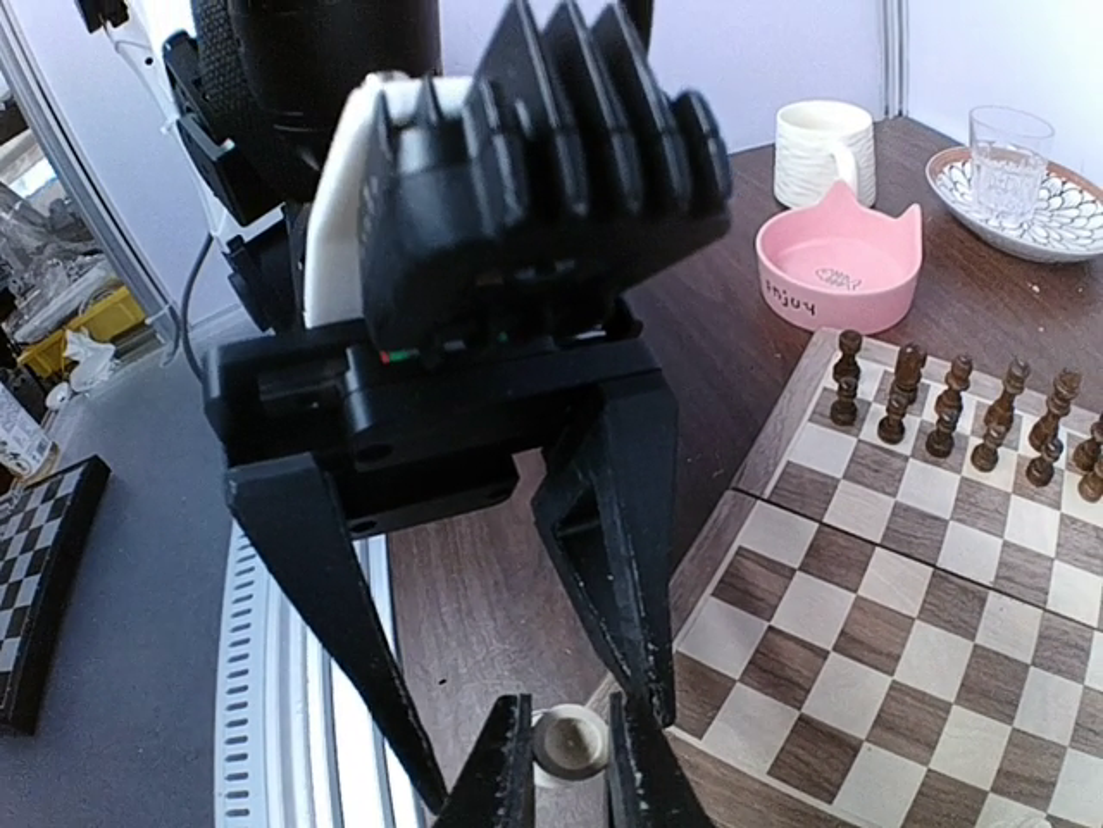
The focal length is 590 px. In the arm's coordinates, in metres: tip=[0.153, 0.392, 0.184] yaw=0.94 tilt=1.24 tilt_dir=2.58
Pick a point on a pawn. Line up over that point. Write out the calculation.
Pawn: at (845, 409)
Where the gripper would land: (654, 813)
Error right in the picture ≈ 0.126 m
Error up in the picture ≈ 0.181 m
Picture right, in the arm's axes = (cos(yaw), sin(yaw)) = (cos(0.94), sin(0.94)) = (0.590, 0.808)
Picture up, in the arm's axes = (-sin(yaw), cos(yaw)) = (-0.808, 0.590)
Move = error right × picture right + error up × picture up = 0.126 × (0.590, 0.808) + 0.181 × (-0.808, 0.590) = (-0.072, 0.209) m
Target = tip + move = (0.153, 0.392) + (-0.072, 0.209) = (0.081, 0.601) m
Distance to move = √((-0.072)² + 0.209²) = 0.221 m
Lined up before the move (within 0.02 m)? 0.221 ≥ 0.02, so no
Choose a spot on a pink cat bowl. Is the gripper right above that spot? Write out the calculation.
Pink cat bowl: at (840, 263)
Where the gripper would land: (654, 813)
Error right in the picture ≈ 0.193 m
Error up in the picture ≈ 0.351 m
Picture right, in the arm's axes = (cos(yaw), sin(yaw)) = (cos(0.94), sin(0.94)) = (0.590, 0.808)
Picture up, in the arm's axes = (-sin(yaw), cos(yaw)) = (-0.808, 0.590)
Move = error right × picture right + error up × picture up = 0.193 × (0.590, 0.808) + 0.351 × (-0.808, 0.590) = (-0.170, 0.363) m
Target = tip + move = (0.153, 0.392) + (-0.170, 0.363) = (-0.017, 0.755) m
Distance to move = √((-0.170)² + 0.363²) = 0.401 m
Lined up (within 0.02 m)? 0.401 ≥ 0.02, so no
